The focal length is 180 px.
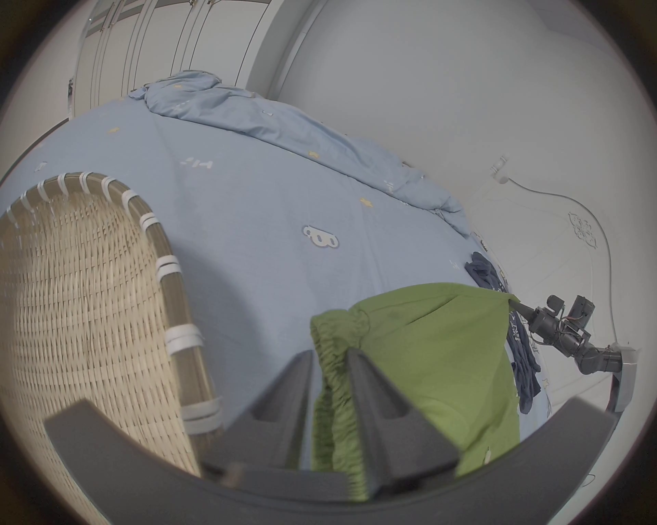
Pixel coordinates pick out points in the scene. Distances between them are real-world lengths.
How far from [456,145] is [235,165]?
6.041ft

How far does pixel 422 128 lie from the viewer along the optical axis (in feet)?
3.662

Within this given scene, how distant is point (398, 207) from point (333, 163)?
0.212m

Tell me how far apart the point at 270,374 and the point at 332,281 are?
11.4 centimetres

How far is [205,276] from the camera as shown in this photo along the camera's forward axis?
132 mm

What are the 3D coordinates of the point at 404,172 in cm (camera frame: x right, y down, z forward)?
(26.3, -31.5, 55.6)

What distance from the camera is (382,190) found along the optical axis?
1.576 ft

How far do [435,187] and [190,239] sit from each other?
0.819 meters

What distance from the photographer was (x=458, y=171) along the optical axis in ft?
3.880

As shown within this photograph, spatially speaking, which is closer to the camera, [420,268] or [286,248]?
[286,248]

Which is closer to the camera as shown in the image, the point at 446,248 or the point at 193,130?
the point at 193,130

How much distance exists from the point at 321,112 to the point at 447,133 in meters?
1.057

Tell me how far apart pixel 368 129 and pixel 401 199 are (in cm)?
105.5

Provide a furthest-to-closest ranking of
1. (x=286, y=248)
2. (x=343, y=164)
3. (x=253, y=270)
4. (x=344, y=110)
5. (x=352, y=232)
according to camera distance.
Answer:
(x=344, y=110) > (x=343, y=164) > (x=352, y=232) > (x=286, y=248) > (x=253, y=270)

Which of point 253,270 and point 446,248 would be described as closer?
point 253,270

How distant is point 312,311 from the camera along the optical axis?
6.42 inches

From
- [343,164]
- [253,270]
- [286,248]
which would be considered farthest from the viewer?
[343,164]

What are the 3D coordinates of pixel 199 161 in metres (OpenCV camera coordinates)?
(-0.203, -0.157, 0.213)

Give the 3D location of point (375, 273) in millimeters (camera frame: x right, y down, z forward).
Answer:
(63, 16, 240)

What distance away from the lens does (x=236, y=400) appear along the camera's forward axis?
0.092m

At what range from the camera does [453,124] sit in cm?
106.2

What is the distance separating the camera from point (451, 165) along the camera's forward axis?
1.272m

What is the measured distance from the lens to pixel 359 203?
0.356 meters
